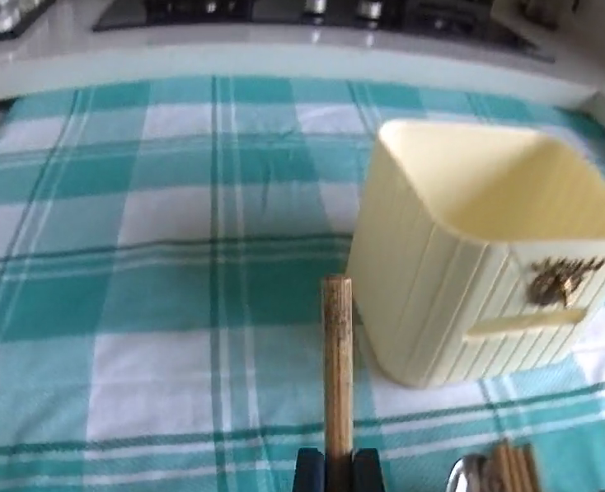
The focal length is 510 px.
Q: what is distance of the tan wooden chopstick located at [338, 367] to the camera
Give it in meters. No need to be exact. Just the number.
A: 0.14
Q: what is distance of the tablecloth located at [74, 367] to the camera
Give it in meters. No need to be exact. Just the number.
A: 0.30
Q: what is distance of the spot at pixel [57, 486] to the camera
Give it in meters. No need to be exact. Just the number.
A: 0.24
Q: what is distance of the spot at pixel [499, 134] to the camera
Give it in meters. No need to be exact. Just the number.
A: 0.35
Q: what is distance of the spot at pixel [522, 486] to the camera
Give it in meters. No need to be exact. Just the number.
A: 0.26
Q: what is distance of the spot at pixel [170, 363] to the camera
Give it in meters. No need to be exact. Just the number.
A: 0.31
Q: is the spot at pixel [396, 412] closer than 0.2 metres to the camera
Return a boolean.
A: false
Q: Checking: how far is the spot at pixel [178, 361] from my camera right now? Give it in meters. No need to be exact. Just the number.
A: 0.31
